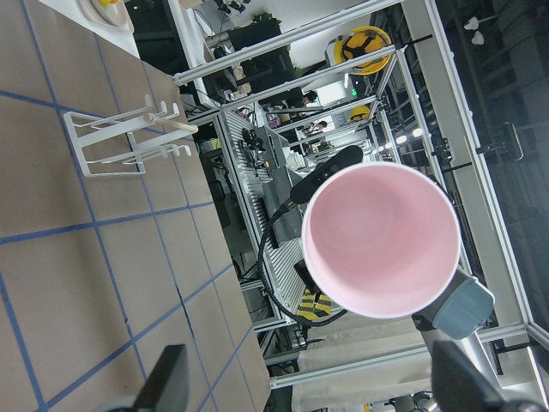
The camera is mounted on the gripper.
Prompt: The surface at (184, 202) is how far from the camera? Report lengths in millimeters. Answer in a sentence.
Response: Looking through the camera, the surface at (184, 202) is about 1215 millimeters away.

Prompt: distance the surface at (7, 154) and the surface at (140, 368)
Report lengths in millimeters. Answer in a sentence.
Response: The direct distance between the surface at (7, 154) and the surface at (140, 368) works out to 454 millimeters.

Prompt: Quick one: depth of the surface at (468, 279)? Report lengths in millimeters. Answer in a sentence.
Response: From the look of it, the surface at (468, 279) is 461 millimeters from the camera.

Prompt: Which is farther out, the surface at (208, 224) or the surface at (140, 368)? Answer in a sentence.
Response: Between the surface at (208, 224) and the surface at (140, 368), the greater distance from the camera belongs to the surface at (208, 224).

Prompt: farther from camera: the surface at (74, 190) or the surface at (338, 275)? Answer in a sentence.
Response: Between the surface at (74, 190) and the surface at (338, 275), the more distant from the lens is the surface at (74, 190).

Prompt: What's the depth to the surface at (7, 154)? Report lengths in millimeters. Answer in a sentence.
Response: The depth of the surface at (7, 154) is 612 millimeters.

